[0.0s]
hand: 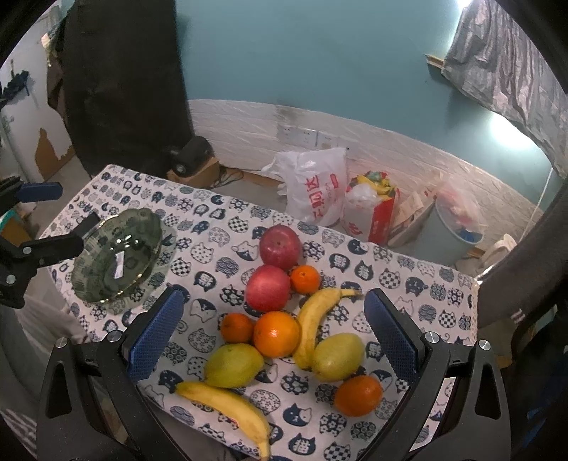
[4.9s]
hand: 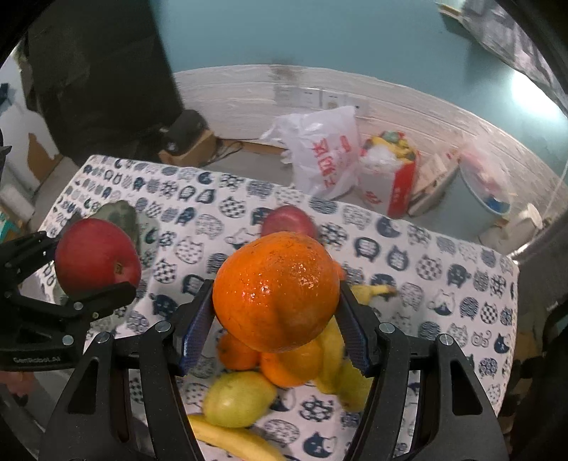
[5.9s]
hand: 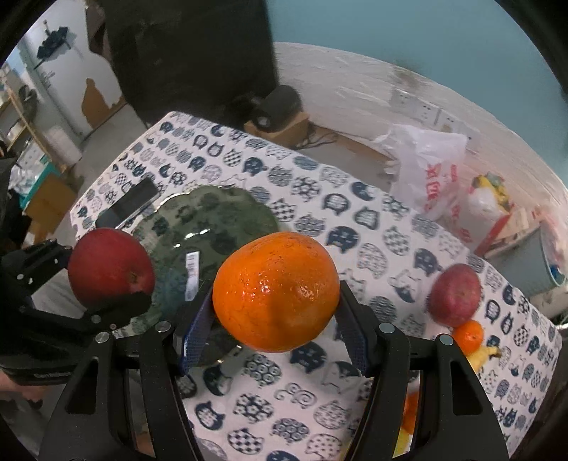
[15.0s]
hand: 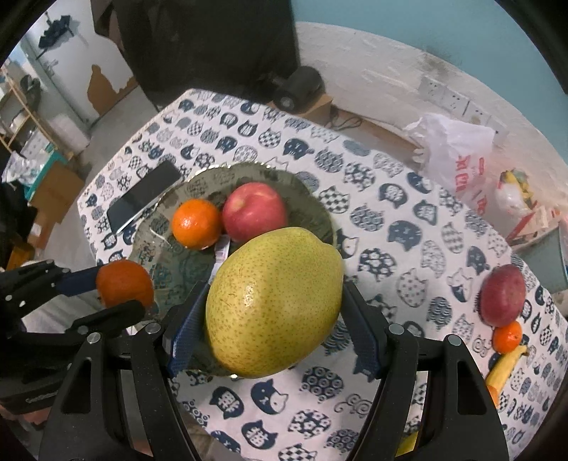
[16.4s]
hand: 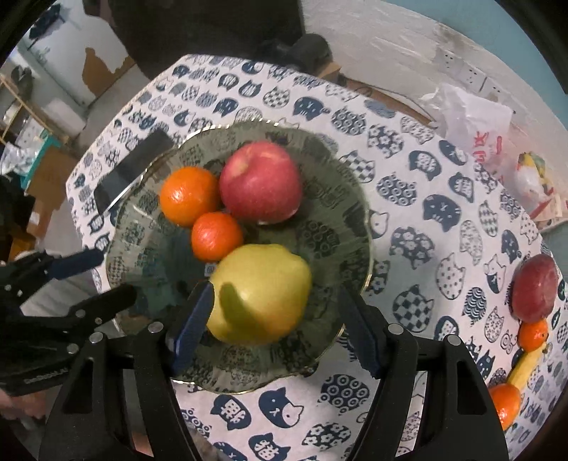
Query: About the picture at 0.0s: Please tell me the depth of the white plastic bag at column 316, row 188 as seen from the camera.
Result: 792 mm from the camera.
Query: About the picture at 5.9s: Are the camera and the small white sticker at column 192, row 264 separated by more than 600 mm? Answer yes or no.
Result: No
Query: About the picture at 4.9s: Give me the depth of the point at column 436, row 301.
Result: Its depth is about 236 mm.
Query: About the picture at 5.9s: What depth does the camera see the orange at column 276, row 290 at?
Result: Roughly 82 mm from the viewpoint.
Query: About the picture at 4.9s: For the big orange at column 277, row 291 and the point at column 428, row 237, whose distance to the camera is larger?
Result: the point at column 428, row 237
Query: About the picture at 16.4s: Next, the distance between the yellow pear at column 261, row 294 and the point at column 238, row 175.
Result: Around 94 mm, point to point.
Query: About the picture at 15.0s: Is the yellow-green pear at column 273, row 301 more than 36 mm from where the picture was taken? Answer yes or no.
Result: Yes
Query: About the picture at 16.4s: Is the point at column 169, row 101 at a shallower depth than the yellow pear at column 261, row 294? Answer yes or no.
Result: No
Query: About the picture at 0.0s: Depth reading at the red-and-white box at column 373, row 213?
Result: 654 mm.
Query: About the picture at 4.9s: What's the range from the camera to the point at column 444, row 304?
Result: About 231 mm.
